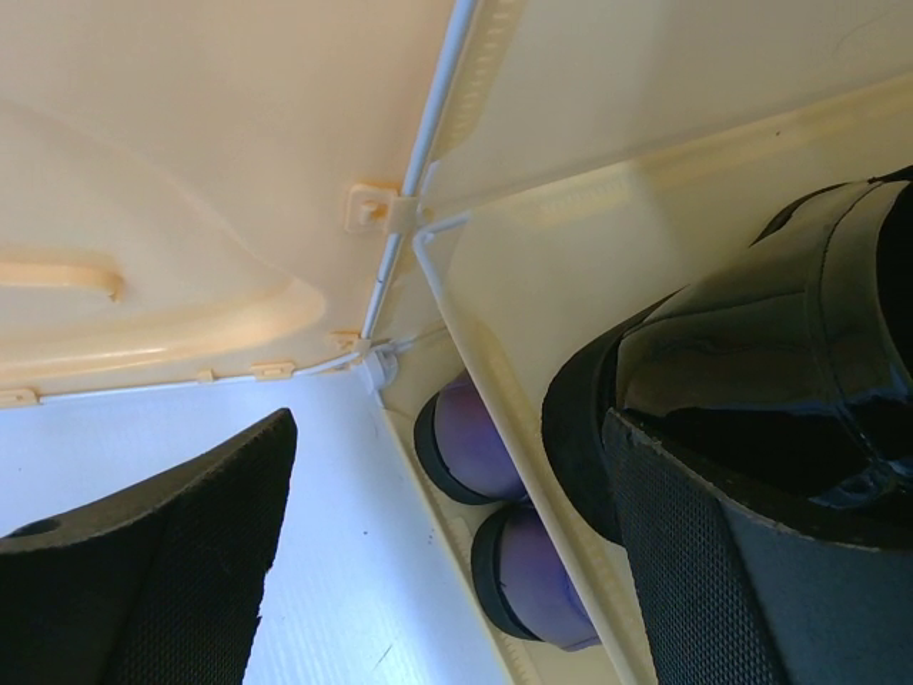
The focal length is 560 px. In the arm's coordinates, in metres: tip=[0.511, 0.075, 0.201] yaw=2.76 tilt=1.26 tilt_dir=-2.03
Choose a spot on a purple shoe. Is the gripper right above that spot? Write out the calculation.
Purple shoe: pixel (528, 595)
Going straight down, the gripper lands at: (376, 500)
Offset right in the picture ≈ 0.066 m
Offset up in the picture ≈ -0.049 m
Picture right, in the arm's axes = (cos(yaw), sin(yaw)) = (cos(2.76), sin(2.76)) = (-0.928, 0.372)
Picture up, in the arm's axes = (-sin(yaw), cos(yaw)) = (-0.372, -0.928)
Move = offset right × picture right + offset up × picture up = 0.066 × (-0.928, 0.372) + (-0.049) × (-0.372, -0.928) = (-0.043, 0.070) m
New position = tip + move = (0.511, 0.075) + (-0.043, 0.070) = (0.468, 0.145) m
Distance to move = √((-0.043)² + 0.070²) = 0.082 m
Lined up (within 0.02 m)? 0.082 ≥ 0.02, so no
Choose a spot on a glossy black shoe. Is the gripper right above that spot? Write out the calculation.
Glossy black shoe: pixel (772, 367)
Going straight down, the gripper lands at: (376, 500)
Offset right in the picture ≈ 0.052 m
Offset up in the picture ≈ -0.002 m
Picture right, in the arm's axes = (cos(yaw), sin(yaw)) = (cos(2.76), sin(2.76)) = (-0.928, 0.372)
Picture up, in the arm's axes = (-sin(yaw), cos(yaw)) = (-0.372, -0.928)
Move = offset right × picture right + offset up × picture up = 0.052 × (-0.928, 0.372) + (-0.002) × (-0.372, -0.928) = (-0.048, 0.021) m
New position = tip + move = (0.511, 0.075) + (-0.048, 0.021) = (0.463, 0.096) m
Distance to move = √((-0.048)² + 0.021²) = 0.052 m
Lined up (within 0.02 m)? 0.052 ≥ 0.02, so no
